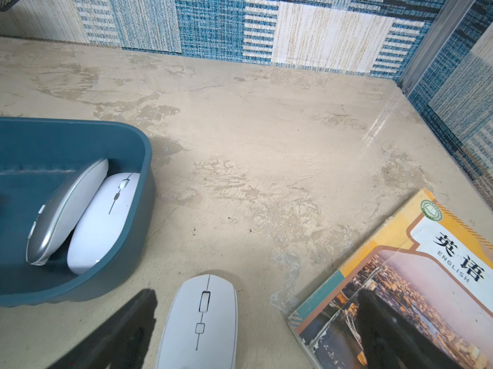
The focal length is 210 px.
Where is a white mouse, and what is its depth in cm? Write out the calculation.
Location: (199, 341)
Edge pixels: (166, 322), (237, 324)
Size in pixels = sqrt((237 - 166)^2 + (324 - 322)^2) = 71 px
Actual size ≈ 5.6 cm
Distance = focal length * actual size / size in pixels = 210 * 5.6 / 71 = 16.6 cm
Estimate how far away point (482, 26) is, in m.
0.393
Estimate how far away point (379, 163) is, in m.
0.336
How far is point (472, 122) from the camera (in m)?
0.404
